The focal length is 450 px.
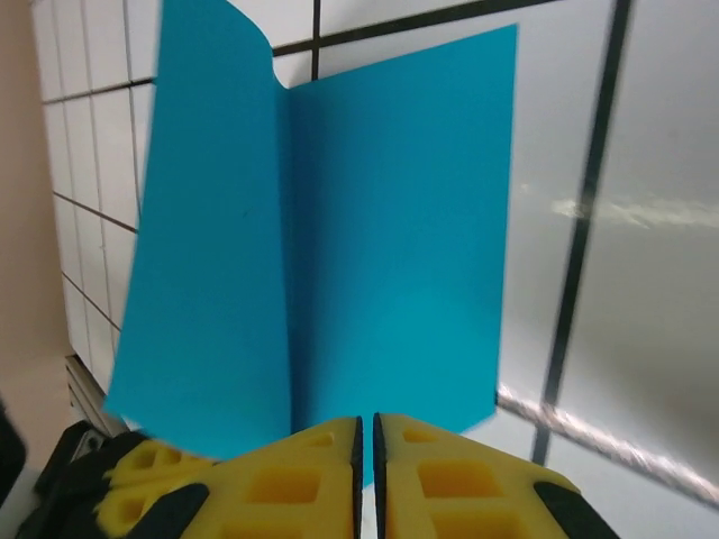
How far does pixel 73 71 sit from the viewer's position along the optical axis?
0.393m

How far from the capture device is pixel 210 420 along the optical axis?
0.426ft

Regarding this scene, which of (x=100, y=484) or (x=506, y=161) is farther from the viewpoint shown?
(x=100, y=484)

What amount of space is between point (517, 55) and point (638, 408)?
0.085 meters

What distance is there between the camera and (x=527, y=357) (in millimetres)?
113

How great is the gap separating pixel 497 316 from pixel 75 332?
584 mm

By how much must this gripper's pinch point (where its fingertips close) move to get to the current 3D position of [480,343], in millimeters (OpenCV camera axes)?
(32, -15, 30)

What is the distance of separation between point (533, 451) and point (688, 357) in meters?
0.045

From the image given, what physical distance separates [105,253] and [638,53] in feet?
1.393

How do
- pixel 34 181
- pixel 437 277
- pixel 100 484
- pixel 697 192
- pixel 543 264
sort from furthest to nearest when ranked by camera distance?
pixel 34 181
pixel 100 484
pixel 437 277
pixel 543 264
pixel 697 192

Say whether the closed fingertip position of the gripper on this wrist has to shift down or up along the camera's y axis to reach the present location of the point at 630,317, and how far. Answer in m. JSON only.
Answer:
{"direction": "up", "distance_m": 0.025}

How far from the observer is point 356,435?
80 mm

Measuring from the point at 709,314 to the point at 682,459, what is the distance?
0.103 feet

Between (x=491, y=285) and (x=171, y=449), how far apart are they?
5.67 inches

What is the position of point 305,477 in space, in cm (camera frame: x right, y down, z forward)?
(-0.8, 3.2, 6.9)

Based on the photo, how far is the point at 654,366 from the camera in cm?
9.3

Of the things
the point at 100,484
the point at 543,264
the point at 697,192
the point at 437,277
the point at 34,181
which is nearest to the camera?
the point at 697,192

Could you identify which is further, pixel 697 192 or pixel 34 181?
pixel 34 181

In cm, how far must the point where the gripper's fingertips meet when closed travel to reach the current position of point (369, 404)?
6.7

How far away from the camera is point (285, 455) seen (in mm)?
72

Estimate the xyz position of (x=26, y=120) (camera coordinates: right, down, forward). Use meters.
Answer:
(-0.400, -0.185, 0.529)

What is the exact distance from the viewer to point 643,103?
0.288 feet

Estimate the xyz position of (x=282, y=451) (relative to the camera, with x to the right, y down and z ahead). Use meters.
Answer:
(-0.013, 0.029, 0.073)

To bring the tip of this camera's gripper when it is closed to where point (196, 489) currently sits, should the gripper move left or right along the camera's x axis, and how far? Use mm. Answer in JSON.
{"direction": "left", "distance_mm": 25}

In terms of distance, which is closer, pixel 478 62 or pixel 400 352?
pixel 478 62

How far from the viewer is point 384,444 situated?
0.248 feet

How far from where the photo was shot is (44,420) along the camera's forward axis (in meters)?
0.623
